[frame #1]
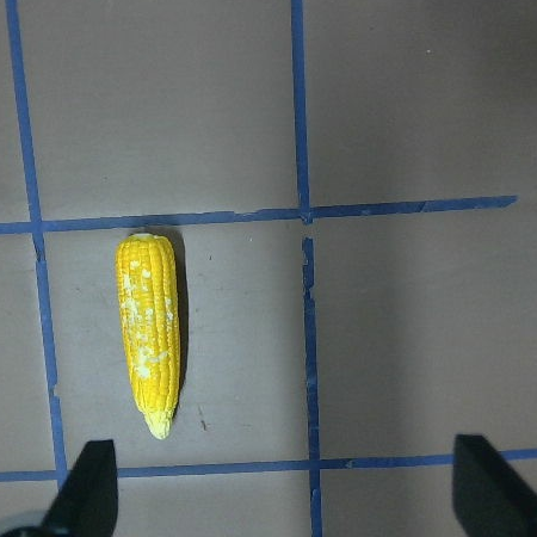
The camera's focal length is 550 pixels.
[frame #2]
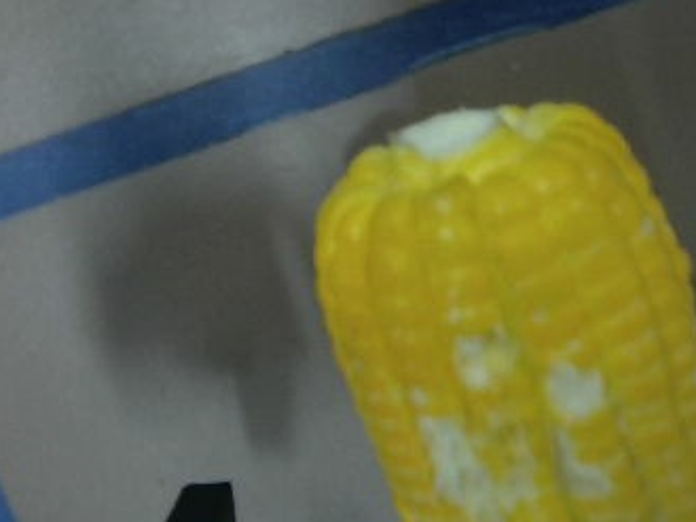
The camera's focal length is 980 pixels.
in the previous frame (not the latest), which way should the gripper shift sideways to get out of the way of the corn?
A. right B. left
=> A
